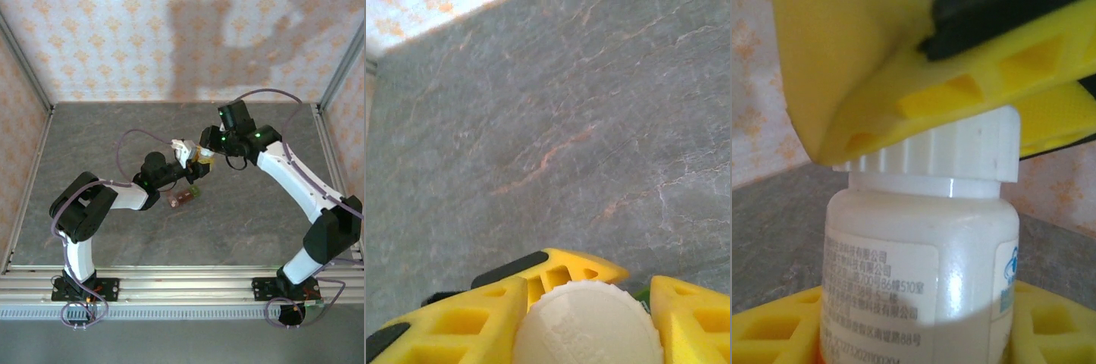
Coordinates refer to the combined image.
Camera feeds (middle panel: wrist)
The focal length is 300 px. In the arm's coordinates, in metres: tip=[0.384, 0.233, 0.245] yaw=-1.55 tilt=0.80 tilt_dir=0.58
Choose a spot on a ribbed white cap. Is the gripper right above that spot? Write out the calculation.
Ribbed white cap: pixel (586, 326)
Where the gripper would land: (591, 291)
Offset right in the picture ≈ 0.007 m
Offset up in the picture ≈ -0.005 m
Picture right, in the arm's axes = (cos(yaw), sin(yaw)) = (cos(-1.55), sin(-1.55)) = (0.021, -1.000)
Picture up, in the arm's axes = (-sin(yaw), cos(yaw)) = (1.000, 0.021)
Move = offset right × picture right + offset up × picture up = 0.007 × (0.021, -1.000) + (-0.005) × (1.000, 0.021) = (-0.005, -0.007) m
New position = tip + move = (0.384, 0.233) + (-0.005, -0.007) = (0.379, 0.226) m
Length of the move = √((-0.005)² + (-0.007)²) = 0.009 m
Lined up (within 0.02 m)? 0.009 < 0.02, so yes
